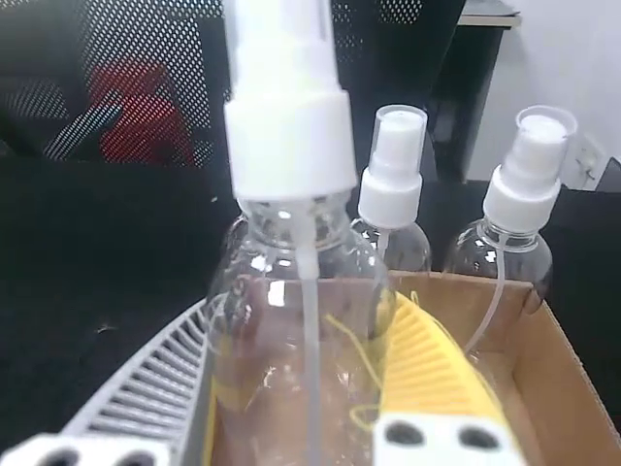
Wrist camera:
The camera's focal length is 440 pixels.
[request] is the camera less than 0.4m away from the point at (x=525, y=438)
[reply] Yes.
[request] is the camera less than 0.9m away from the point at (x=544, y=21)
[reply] No.
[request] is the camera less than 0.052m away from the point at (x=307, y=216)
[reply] No.
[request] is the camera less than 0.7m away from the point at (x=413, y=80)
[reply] Yes.
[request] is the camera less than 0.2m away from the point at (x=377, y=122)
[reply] Yes.
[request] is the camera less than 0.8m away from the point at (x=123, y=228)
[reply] Yes.
